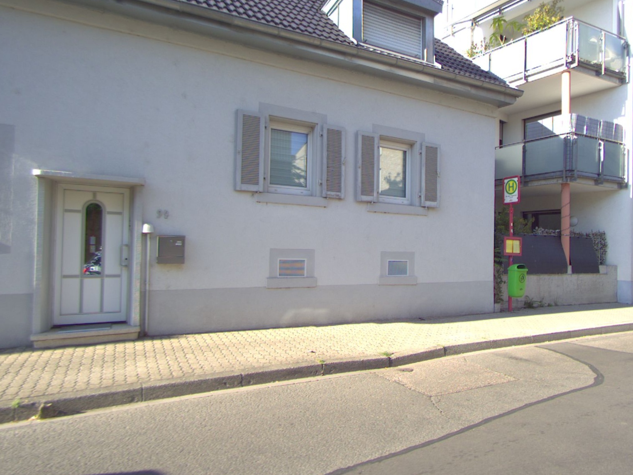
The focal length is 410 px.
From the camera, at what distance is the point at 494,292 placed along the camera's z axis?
9.68 meters

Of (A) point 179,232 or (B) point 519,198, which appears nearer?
(A) point 179,232

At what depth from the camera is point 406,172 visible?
326 inches

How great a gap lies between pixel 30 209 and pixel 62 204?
0.46m

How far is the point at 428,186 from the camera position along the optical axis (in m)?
8.22

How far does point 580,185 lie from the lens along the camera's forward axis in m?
12.2

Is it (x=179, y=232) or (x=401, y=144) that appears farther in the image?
(x=401, y=144)

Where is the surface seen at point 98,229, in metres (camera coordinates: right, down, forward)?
(-3.16, -0.11, 6.20)

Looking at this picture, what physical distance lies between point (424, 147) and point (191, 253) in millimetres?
4902

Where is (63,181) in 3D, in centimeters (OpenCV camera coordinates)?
(-355, -75, 603)

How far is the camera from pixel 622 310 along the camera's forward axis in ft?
27.6

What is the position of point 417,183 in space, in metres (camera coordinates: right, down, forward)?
(2.05, -1.05, 8.15)

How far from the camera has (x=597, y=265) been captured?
11.3 m

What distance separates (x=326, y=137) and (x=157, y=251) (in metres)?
3.33

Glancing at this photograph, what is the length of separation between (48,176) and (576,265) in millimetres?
12009

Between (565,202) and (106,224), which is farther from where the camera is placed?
(565,202)

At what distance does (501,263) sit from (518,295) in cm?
93

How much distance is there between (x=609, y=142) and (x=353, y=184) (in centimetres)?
862

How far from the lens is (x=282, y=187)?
6.98 meters

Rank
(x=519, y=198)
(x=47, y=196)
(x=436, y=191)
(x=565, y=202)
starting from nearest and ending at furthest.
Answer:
(x=47, y=196)
(x=436, y=191)
(x=565, y=202)
(x=519, y=198)

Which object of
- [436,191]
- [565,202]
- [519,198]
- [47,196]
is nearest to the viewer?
[47,196]

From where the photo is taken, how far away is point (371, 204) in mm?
7729

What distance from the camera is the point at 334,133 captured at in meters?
7.34
